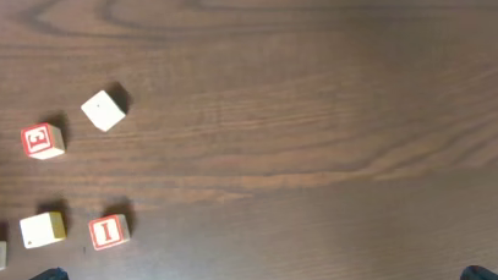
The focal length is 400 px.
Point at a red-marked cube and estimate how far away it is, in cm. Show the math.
Location: (109, 231)
Edge pixels: (91, 236), (127, 227)
Apparent span = √((127 - 91)² + (236 - 227)²) = 37 px
True span ≈ 3.8 cm
Depth = focal length × true span / apparent span = 400 × 3.8 / 37 = 41.1 cm
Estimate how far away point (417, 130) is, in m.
0.47
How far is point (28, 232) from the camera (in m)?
0.41
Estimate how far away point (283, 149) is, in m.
0.47
